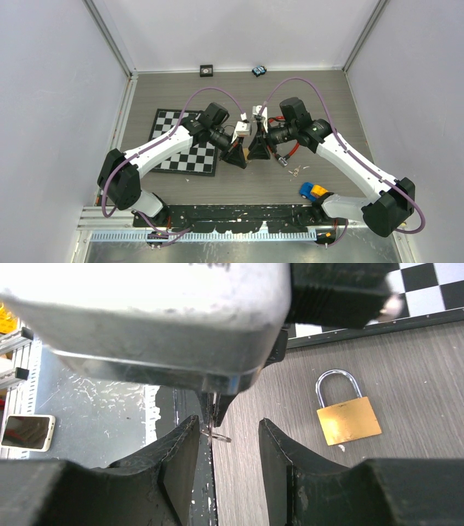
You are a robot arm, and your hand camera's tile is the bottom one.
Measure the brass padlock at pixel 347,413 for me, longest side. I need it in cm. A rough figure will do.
about 10 centimetres
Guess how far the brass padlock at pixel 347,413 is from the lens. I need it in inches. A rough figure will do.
about 12 inches
